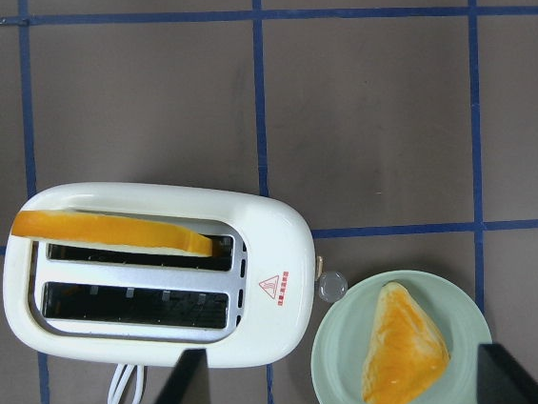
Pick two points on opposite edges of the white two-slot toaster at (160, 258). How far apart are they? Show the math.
Physical size ≈ 12.8 cm
Edges: (153, 365), (165, 185)
Size in pixels = √((165 − 153)² + (365 − 185)²) = 180 px
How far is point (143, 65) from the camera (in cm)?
46.5
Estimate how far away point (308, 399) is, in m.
0.49
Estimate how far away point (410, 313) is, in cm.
45.4
